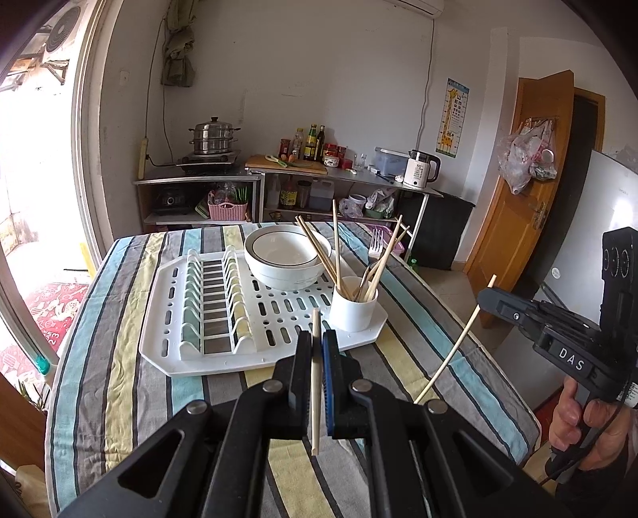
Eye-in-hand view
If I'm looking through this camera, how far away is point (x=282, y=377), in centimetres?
Around 9 cm.

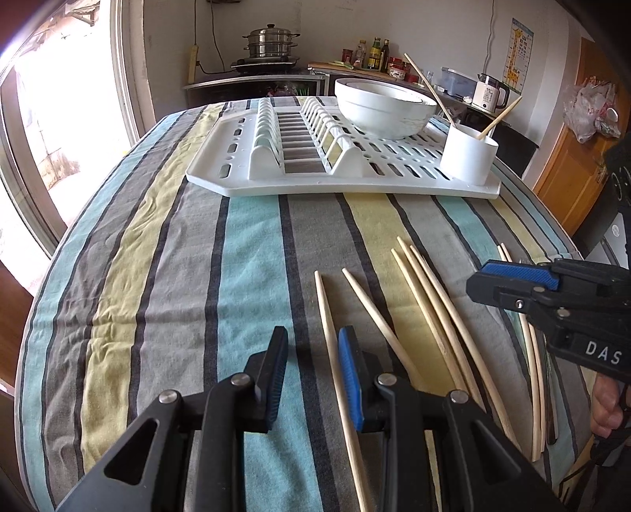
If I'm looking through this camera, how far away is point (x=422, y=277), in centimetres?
Around 16 cm.

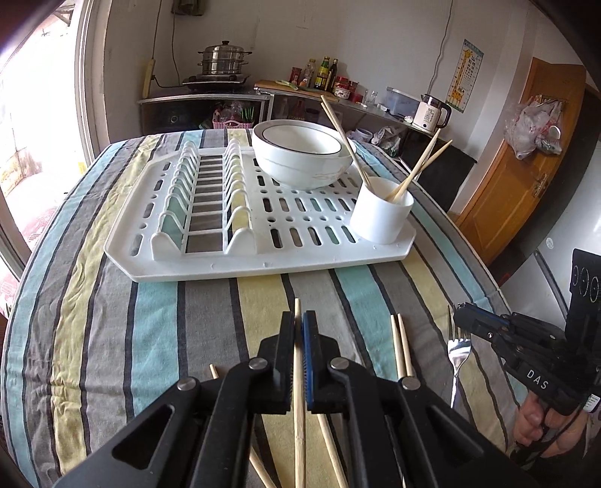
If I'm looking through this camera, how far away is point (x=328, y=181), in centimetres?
Around 30 cm.

